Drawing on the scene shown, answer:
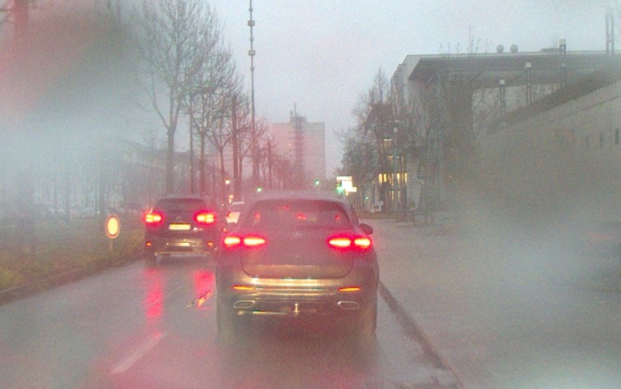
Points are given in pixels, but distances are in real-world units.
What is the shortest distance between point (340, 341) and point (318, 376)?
419mm

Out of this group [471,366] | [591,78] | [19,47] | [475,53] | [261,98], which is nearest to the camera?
[471,366]

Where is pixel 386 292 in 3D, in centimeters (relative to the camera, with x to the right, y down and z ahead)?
(81, 100, 1136)

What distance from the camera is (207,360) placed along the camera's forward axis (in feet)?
36.7

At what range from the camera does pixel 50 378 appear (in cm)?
942

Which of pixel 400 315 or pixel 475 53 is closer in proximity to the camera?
pixel 400 315

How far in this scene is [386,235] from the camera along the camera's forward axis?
1140cm

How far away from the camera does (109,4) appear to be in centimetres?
3008

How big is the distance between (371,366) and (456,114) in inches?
1280

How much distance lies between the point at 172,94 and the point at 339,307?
3304 centimetres

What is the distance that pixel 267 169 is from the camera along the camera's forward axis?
11.4 m

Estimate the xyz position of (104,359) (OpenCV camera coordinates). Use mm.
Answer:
(-1980, 1509, 10236)

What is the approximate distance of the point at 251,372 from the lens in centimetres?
1125

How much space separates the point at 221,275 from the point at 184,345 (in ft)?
2.64

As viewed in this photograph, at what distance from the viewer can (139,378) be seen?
925 cm

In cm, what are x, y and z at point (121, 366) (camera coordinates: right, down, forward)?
(-173, 150, 975)

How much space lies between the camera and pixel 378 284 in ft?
37.4

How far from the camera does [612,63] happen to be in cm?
4568

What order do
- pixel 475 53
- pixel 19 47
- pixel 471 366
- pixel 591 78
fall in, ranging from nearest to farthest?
pixel 471 366
pixel 19 47
pixel 475 53
pixel 591 78

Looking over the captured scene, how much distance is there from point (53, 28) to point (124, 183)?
8947mm

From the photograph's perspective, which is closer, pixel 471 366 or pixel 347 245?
pixel 471 366

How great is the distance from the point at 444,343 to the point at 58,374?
4.03 m
